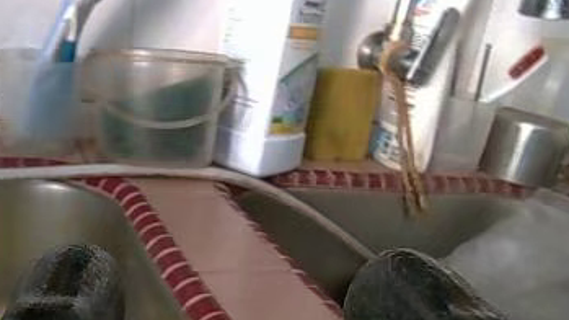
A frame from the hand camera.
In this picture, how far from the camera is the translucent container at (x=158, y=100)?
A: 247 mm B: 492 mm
B

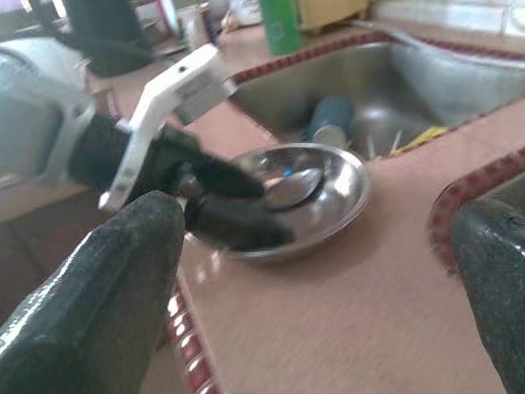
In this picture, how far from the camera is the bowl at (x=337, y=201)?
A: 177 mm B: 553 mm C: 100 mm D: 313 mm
D

